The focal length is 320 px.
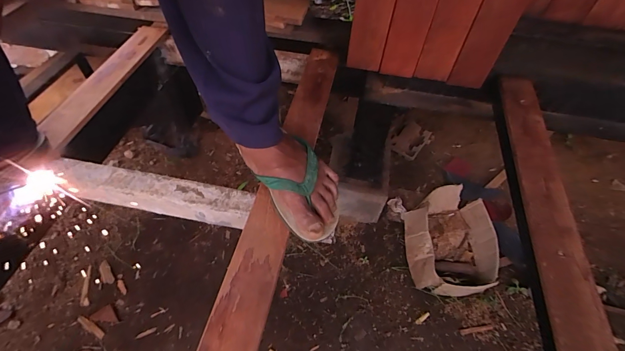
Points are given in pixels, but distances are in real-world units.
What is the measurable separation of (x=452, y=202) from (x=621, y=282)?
0.557 metres

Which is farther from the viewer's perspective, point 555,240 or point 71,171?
point 71,171

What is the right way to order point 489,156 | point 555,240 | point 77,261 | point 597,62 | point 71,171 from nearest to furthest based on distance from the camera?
point 555,240 < point 71,171 < point 597,62 < point 77,261 < point 489,156

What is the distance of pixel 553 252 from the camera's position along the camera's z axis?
0.429 m

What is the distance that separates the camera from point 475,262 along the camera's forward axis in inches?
43.38

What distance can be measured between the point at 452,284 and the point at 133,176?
0.939m

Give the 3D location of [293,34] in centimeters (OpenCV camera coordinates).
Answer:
(-4.3, -32.5, 73.5)

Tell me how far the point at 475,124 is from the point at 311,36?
41.20 inches

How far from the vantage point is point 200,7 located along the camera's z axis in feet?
1.157

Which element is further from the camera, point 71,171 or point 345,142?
point 345,142

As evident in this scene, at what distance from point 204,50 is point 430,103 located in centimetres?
50.8

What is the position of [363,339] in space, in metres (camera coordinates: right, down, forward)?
(0.158, 0.508, 0.990)

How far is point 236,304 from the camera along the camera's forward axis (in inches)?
14.91

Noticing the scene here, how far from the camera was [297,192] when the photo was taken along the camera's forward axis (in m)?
0.433

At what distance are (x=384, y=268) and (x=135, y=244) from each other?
2.986ft

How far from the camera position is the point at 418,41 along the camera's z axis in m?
0.555

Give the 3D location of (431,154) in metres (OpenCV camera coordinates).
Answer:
(0.538, -0.093, 1.438)

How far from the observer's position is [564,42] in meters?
0.563

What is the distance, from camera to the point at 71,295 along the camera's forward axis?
1032mm

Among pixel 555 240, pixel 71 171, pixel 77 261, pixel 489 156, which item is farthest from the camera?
pixel 489 156

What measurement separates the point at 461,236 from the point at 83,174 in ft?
3.748

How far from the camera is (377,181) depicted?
112.8 cm
